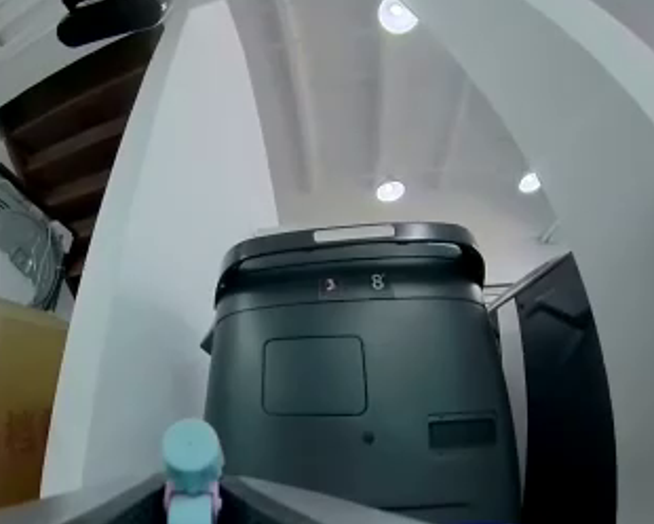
Comparing the spot at (195, 364) with the spot at (7, 75), the nearer to the camera is the spot at (195, 364).
The estimated distance from the spot at (359, 203) to the spot at (169, 366) is 5.970 m.
When the spot at (155, 66) and the spot at (359, 203) are compared by camera distance, the farther is the spot at (359, 203).
